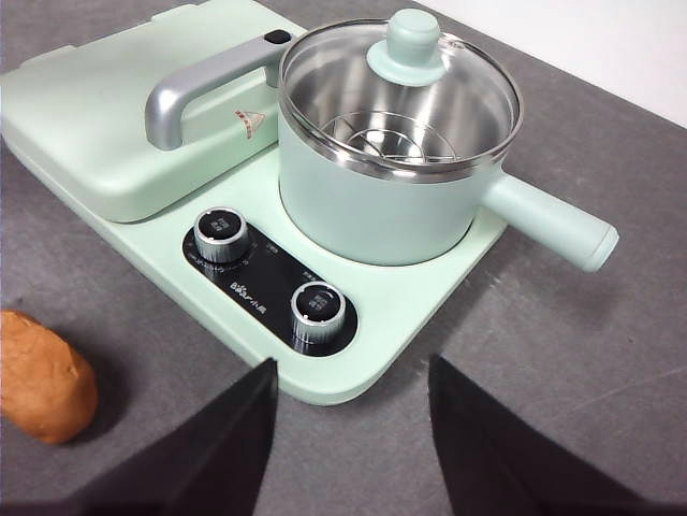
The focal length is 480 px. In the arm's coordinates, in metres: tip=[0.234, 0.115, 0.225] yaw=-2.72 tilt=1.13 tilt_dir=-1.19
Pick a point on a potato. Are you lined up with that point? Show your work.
Potato: at (48, 381)
Going straight down, the gripper lands: below the image
Gap right in the image ≈ -0.156 m
Gap up in the image ≈ 0.071 m
Image right, in the arm's axes = (cos(yaw), sin(yaw)) = (cos(-2.72), sin(-2.72)) = (-0.912, -0.409)
Image up, in the arm's axes = (-sin(yaw), cos(yaw)) = (0.409, -0.912)
Move = gap right × image right + gap up × image up = -0.156 × (-0.912, -0.409) + 0.071 × (0.409, -0.912) = (0.171, -0.001) m
Target = tip + move = (0.234, 0.115) + (0.171, -0.001) = (0.405, 0.114) m
Distance to move = √(0.171² + (-0.001)²) = 0.171 m
Lined up (within 0.02 m)? 0.171 ≥ 0.02, so no
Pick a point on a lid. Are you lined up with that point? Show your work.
Lid: at (404, 81)
Going straight down, the gripper lands: below the image
Gap right in the image ≈ 0.031 m
Gap up in the image ≈ 0.211 m
Image right, in the arm's axes = (cos(yaw), sin(yaw)) = (cos(-2.72), sin(-2.72)) = (-0.912, -0.409)
Image up, in the arm's axes = (-sin(yaw), cos(yaw)) = (0.409, -0.912)
Move = gap right × image right + gap up × image up = 0.031 × (-0.912, -0.409) + 0.211 × (0.409, -0.912) = (0.058, -0.205) m
Target = tip + move = (0.234, 0.115) + (0.058, -0.205) = (0.292, -0.090) m
Distance to move = √(0.058² + (-0.205)²) = 0.213 m
Lined up (within 0.02 m)? 0.213 ≥ 0.02, so no
